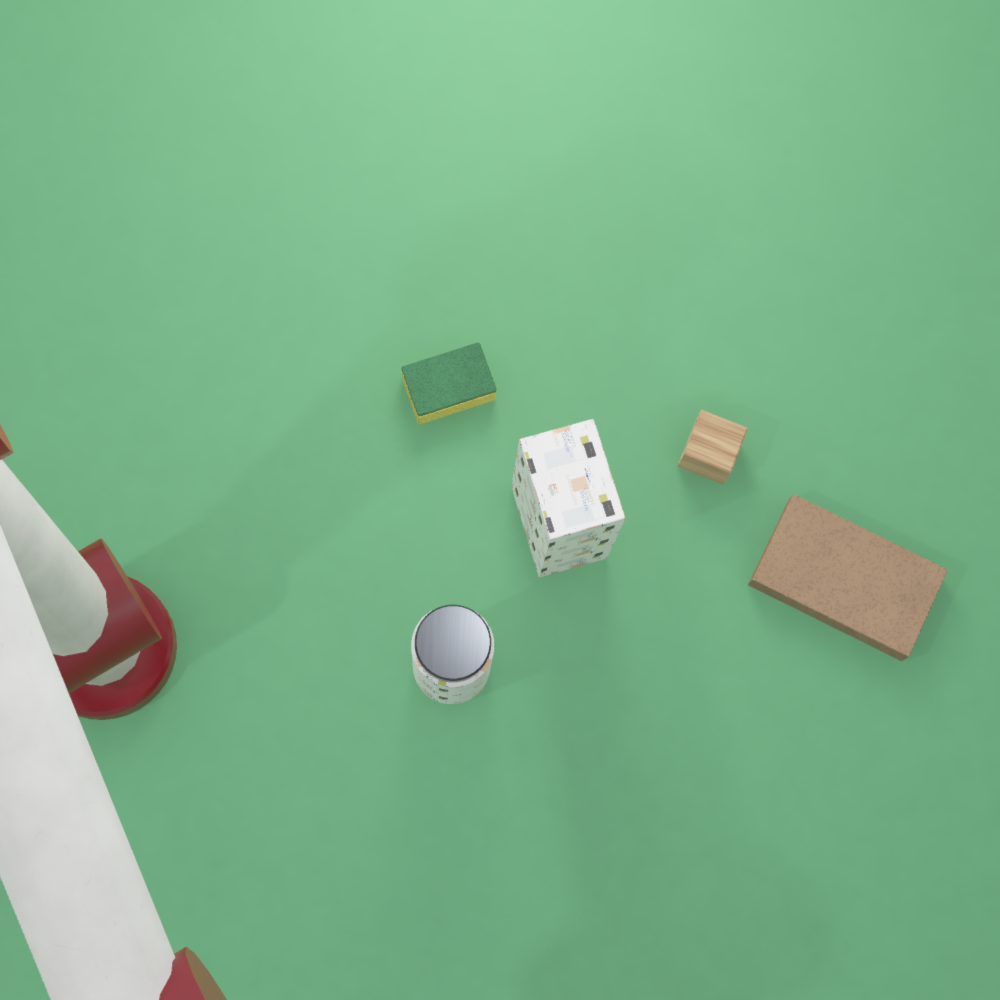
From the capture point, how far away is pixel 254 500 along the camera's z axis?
70.31 inches

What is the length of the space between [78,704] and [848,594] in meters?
0.77

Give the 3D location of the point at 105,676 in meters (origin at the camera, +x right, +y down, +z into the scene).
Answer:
(-0.375, 0.168, 1.666)

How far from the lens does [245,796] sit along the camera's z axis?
67.48 inches

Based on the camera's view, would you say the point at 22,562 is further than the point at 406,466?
No

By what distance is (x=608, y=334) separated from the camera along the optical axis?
1.84 metres

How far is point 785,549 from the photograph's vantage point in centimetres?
176.3

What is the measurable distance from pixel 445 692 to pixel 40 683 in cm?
58.7

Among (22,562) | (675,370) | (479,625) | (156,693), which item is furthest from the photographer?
(675,370)

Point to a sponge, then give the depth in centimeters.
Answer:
[448,383], 178.8 centimeters

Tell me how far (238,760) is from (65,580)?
36.9 cm

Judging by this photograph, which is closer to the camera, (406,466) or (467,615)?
(467,615)

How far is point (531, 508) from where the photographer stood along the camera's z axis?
168.0cm

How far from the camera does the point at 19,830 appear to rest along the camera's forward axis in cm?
111.4

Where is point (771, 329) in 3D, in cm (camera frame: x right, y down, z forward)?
(28.7, -18.0, 185.1)

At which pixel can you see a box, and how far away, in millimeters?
(848,577), 1758 millimeters

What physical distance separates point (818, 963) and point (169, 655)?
2.289 ft

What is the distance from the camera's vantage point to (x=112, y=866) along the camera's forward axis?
1.14 meters

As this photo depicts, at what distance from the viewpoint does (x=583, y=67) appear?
191.6 cm
